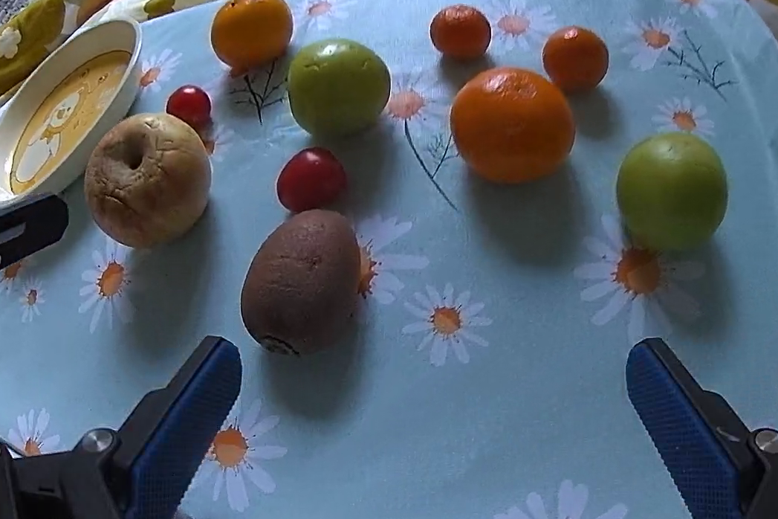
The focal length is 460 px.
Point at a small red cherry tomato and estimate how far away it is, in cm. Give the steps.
Location: (312, 180)
Edge pixels: (283, 205), (336, 158)
Span in pixels = √((336 − 283)² + (205 − 158)²) = 71 px
Physical span ≈ 3.5 cm
Distance from the camera = focal length × physical span / span in pixels = 460 × 3.5 / 71 = 22.7 cm
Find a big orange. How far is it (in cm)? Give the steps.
Location: (510, 116)
Edge pixels: (455, 141), (569, 107)
Span in pixels = √((569 − 455)² + (141 − 107)²) = 119 px
Physical span ≈ 5.4 cm
Distance from the camera = focal length × physical span / span in pixels = 460 × 5.4 / 119 = 20.9 cm
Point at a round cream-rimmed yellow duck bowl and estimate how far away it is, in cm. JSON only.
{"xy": [44, 140], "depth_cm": 29.5}
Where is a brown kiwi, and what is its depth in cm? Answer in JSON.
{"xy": [304, 274], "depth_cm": 17.5}
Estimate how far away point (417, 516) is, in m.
0.15
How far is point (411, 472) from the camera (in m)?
0.16
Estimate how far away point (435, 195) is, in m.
0.23
